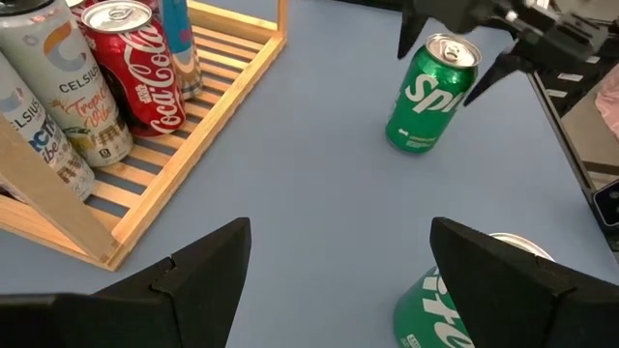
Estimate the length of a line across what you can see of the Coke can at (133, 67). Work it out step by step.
Physical size ≈ 5.9 cm
Opposite edges: (106, 78), (169, 54)
Apparent size = √((169 − 106)² + (78 − 54)²) = 67 px
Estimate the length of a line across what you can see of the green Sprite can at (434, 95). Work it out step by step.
Physical size ≈ 6.0 cm
Opposite edges: (404, 80), (456, 106)
Apparent size = √((456 − 404)² + (106 − 80)²) = 58 px
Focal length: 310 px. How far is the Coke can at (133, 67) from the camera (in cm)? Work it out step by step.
Depth = focal length × physical size ÷ apparent size = 310 × 5.9 ÷ 67 = 27.3 cm
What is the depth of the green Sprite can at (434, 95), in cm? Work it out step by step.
Depth = focal length × physical size ÷ apparent size = 310 × 6.0 ÷ 58 = 32.1 cm
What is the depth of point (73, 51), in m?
0.233
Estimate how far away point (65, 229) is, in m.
0.198
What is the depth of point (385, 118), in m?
0.414
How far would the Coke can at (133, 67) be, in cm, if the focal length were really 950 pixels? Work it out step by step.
Depth = focal length × physical size ÷ apparent size = 950 × 5.9 ÷ 67 = 83.7 cm
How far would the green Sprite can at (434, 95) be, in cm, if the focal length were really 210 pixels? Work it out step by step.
Depth = focal length × physical size ÷ apparent size = 210 × 6.0 ÷ 58 = 21.7 cm
